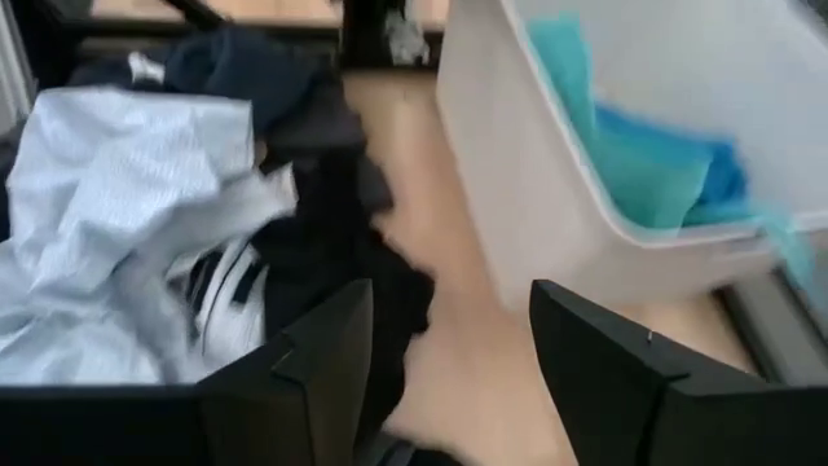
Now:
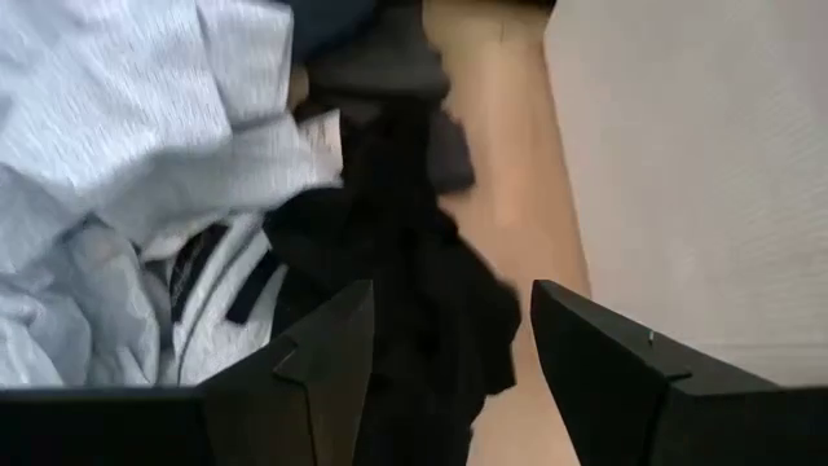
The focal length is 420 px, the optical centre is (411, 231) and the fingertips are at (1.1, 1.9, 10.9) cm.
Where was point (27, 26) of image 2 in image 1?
[79, 137]
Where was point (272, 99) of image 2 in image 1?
[244, 162]
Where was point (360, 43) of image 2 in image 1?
[300, 115]
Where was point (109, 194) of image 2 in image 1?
[145, 235]
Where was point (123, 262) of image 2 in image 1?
[154, 281]
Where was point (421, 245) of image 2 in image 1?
[356, 246]
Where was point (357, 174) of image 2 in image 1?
[308, 206]
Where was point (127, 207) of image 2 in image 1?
[156, 244]
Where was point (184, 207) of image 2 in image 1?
[193, 240]
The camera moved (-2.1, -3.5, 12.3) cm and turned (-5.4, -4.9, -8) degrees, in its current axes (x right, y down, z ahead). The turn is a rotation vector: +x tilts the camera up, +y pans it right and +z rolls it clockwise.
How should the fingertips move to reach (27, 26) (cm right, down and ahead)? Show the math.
Same point in image 1: (79, 137)
Lens distortion: small
With the camera's turn undone = (79, 137) rotated by (5.4, 4.9, 8) degrees = (143, 59)
Parallax in x = 143 - 27 = 116 px
Pixels from centre = 143 - 411 = -268 px
Depth = (focal length × move right - pixels from centre × move ahead) / parallax = (420 × (-2.1) - (-268) × 12.3) / 116 = (-882 - (-3296.4)) / 116 = 2414.4 / 116 = 20.8 cm
Right of the camera ≈ -19.2 cm
Down from the camera ≈ -10.3 cm
Offset = (right, down, depth) - fingertips = (-19.2, -10.3, 20.8) - (1.1, 1.9, 10.9) = (-20.3, -12.2, 9.9) cm
Between the fingers? no
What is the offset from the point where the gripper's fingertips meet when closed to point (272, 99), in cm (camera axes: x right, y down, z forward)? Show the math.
Same point in image 1: (244, 162)
Lens distortion: small
With the camera's turn undone = (244, 162) rotated by (5.4, 4.9, 8) degrees = (295, 103)
Parallax in x = 295 - 272 = 23 px
Pixels from centre = 295 - 411 = -116 px
Depth = (focal length × move right - pixels from centre × move ahead) / parallax = (420 × (-2.1) - (-116) × 12.3) / 23 = (-882 - (-1426.8)) / 23 = 544.8 / 23 = 23.7 cm
Right of the camera = (x - centre x) × depth / focal length = (272 - 411) × 23.7 / 420 = -7.8 cm
Down from the camera = (y - centre y) × depth / focal length = (99 - 231) × 23.7 / 420 = -7.4 cm
Offset = (right, down, depth) - fingertips = (-7.8, -7.4, 23.7) - (1.1, 1.9, 10.9) = (-8.9, -9.3, 12.8) cm
Between the fingers? no
